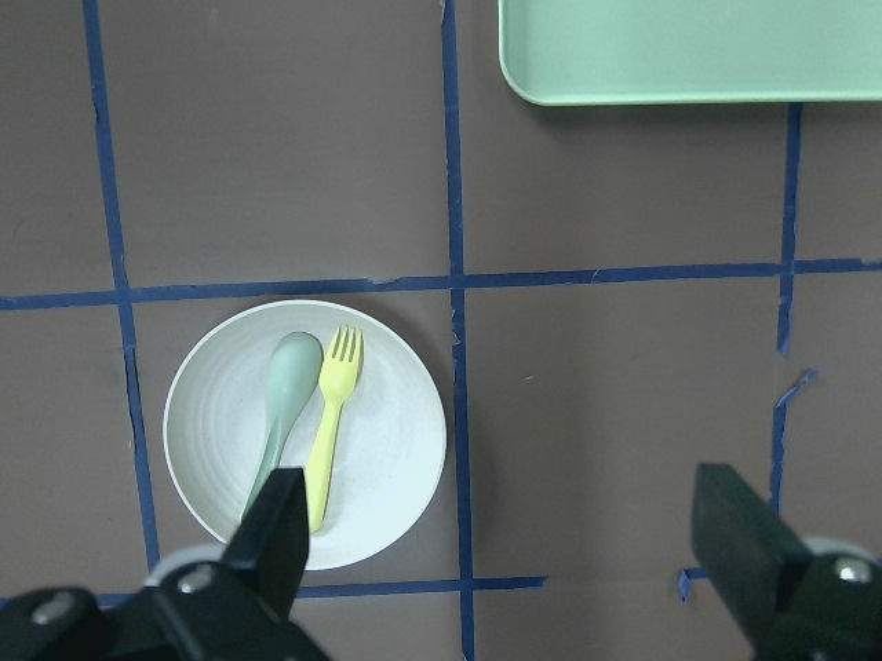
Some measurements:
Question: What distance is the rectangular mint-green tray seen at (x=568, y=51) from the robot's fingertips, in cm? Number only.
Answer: 36.0

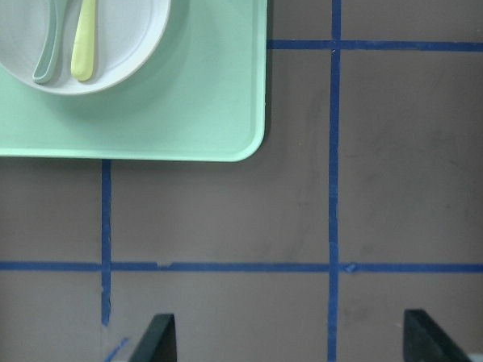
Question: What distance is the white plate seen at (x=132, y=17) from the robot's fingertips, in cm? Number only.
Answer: 35.8

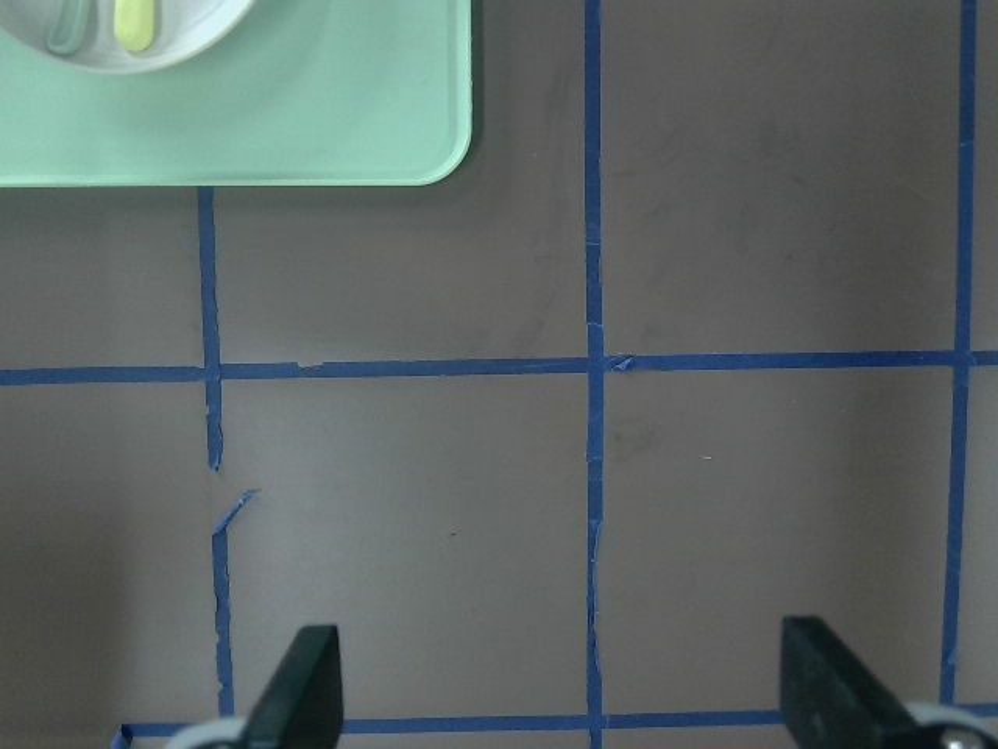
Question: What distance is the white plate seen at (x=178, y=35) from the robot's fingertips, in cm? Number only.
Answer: 43.6

